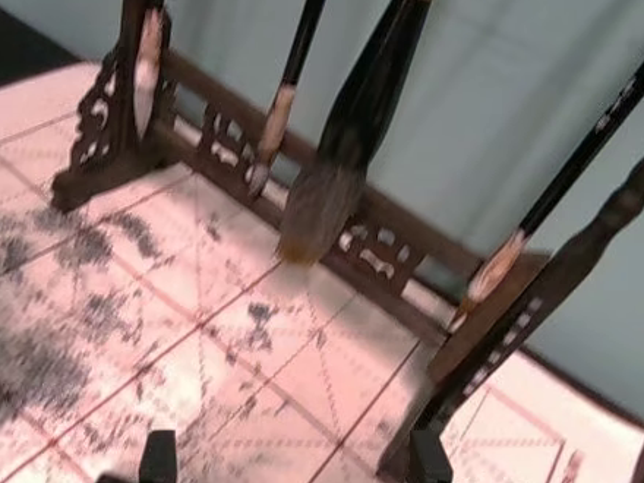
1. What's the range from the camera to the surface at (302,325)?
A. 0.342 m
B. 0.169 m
A. 0.342 m
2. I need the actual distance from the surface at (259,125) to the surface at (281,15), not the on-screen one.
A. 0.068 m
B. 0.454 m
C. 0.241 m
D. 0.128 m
D. 0.128 m
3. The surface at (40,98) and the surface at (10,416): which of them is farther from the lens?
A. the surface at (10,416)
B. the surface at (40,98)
B. the surface at (40,98)
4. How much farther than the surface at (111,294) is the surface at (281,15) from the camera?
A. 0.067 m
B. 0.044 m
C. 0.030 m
A. 0.067 m
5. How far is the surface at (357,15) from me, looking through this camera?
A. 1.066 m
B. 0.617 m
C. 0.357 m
C. 0.357 m
